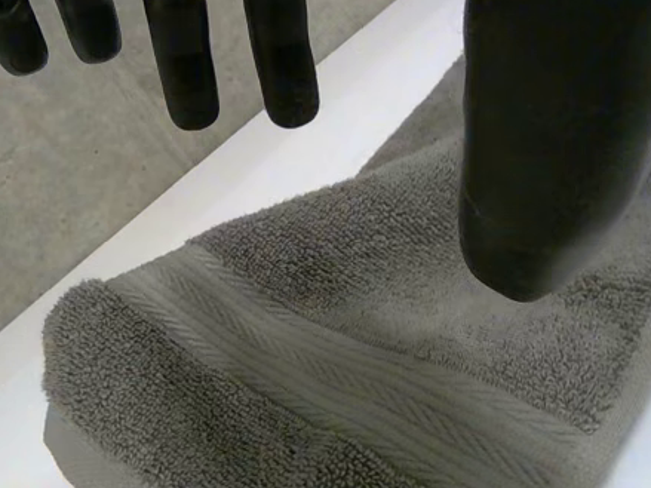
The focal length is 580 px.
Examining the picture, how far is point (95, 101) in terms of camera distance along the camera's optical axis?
0.63m

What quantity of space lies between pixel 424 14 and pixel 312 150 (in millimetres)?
294

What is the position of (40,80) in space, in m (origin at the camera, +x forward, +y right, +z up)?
(0.596, -0.308, 0.177)

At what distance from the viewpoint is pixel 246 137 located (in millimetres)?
685

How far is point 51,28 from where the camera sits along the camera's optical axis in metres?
0.59

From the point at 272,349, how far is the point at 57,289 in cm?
47.7

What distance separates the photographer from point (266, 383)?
212mm

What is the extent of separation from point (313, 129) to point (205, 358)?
38.8 centimetres

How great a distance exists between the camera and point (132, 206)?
67.1 centimetres

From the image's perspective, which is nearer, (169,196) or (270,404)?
(270,404)

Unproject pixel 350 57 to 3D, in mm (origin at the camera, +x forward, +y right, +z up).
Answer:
(722, 30, 233)

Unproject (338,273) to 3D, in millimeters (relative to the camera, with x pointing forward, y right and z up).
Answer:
(234, 5, -12)

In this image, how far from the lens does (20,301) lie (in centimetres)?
61.8

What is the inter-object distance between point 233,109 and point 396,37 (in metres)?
0.21

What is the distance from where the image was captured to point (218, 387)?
0.21 m

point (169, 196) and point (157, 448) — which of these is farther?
point (169, 196)

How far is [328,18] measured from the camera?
78.0 centimetres

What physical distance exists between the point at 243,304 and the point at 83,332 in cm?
6.4

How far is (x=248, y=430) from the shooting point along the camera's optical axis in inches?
7.93

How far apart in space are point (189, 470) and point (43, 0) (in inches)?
22.66

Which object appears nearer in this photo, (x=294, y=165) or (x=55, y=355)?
(x=55, y=355)
